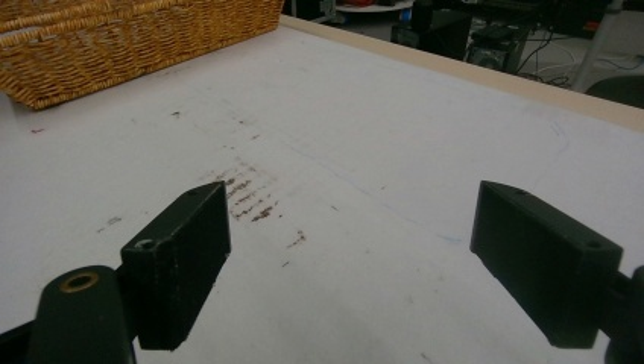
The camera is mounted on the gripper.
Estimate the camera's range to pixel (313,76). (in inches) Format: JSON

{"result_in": 14.9}

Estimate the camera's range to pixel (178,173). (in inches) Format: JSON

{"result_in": 10.2}

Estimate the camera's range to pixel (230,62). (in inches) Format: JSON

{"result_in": 16.8}

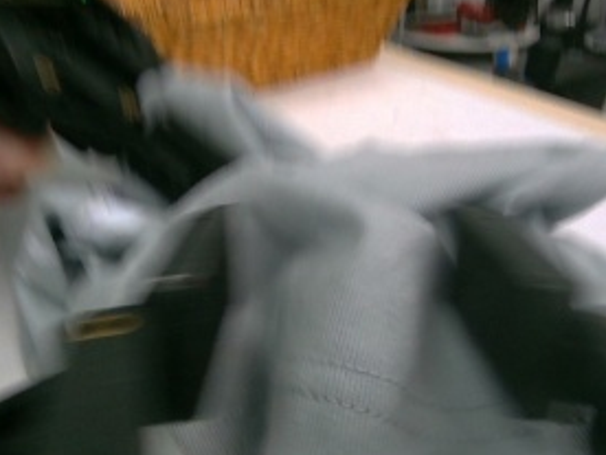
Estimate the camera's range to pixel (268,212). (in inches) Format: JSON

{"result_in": 4.5}

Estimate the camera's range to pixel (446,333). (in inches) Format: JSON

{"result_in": 3.7}

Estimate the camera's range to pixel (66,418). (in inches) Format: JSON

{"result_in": 2.0}

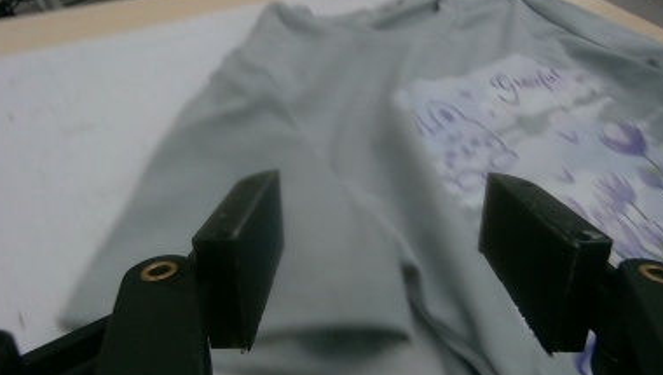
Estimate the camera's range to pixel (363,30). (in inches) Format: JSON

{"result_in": 12.8}

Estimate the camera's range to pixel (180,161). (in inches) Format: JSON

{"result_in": 8.5}

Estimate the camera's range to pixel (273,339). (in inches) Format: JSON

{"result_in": 6.2}

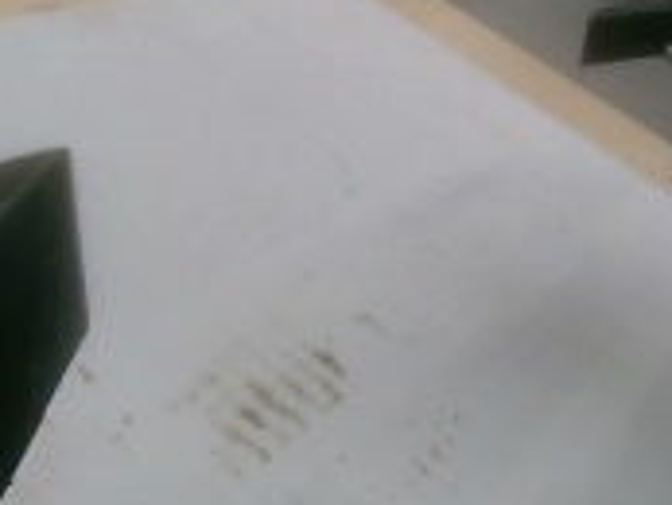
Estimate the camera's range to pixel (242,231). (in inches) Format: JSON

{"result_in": 15.3}

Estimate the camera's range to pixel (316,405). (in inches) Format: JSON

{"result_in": 13.0}

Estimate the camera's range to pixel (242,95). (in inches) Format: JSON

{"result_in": 18.5}

